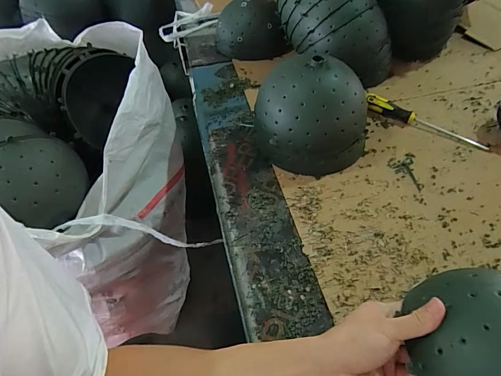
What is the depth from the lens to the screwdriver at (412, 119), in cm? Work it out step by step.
Opposite edges: (365, 94), (488, 151)
Actual span parallel to the image plane ≈ 27.5 cm
Apparent span = √((488 − 365)² + (151 − 94)²) = 136 px
Focal length ≈ 330 px
Distance = focal length × actual span ÷ apparent span = 330 × 27.5 ÷ 136 = 66.7 cm
